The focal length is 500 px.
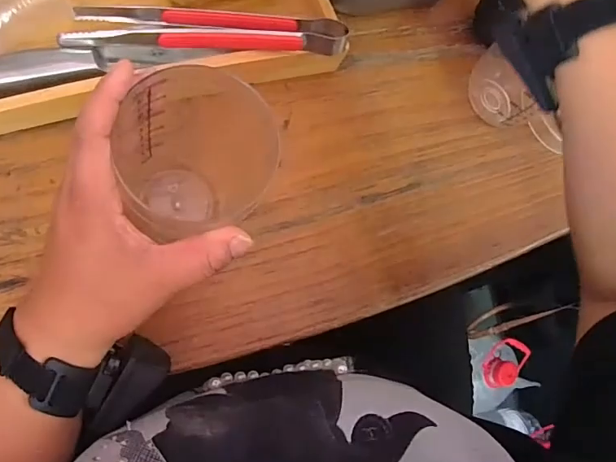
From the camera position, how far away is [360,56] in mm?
435

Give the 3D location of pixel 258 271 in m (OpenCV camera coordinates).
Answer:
(-0.035, 0.029, 0.359)

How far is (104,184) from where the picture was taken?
21.9cm

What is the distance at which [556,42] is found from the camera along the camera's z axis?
0.251 meters

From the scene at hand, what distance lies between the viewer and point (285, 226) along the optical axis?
37.1cm

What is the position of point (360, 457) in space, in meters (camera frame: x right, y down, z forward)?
(0.027, 0.103, 0.213)

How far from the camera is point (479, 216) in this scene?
43.3 cm

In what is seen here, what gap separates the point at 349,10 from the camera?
0.438 m

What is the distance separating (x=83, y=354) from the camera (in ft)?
0.780

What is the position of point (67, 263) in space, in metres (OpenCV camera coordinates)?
(-0.116, 0.017, 0.224)

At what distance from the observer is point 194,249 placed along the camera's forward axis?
23.8cm

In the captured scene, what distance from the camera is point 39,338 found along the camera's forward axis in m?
0.229
